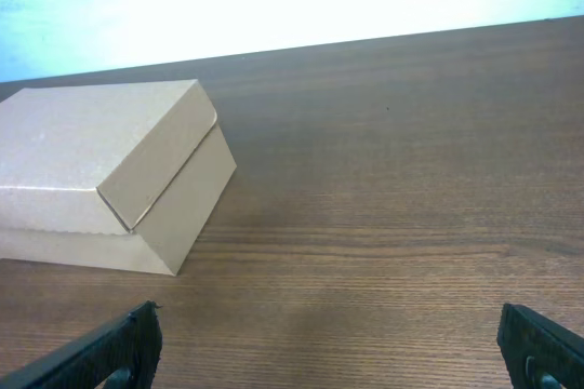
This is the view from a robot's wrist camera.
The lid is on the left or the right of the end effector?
left
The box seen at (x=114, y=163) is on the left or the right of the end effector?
left
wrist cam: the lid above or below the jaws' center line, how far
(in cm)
0.1 cm up
